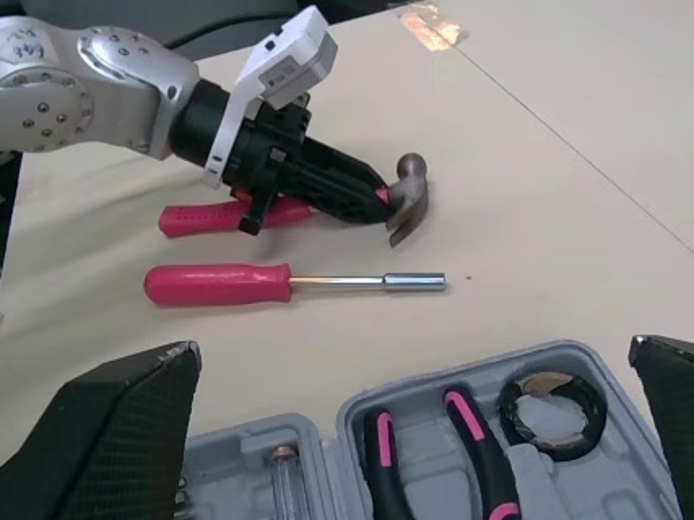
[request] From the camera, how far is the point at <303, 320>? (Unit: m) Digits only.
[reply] 0.350
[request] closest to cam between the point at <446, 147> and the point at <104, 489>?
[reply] point at <104, 489>
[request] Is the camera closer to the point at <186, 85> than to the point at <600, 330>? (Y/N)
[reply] N.
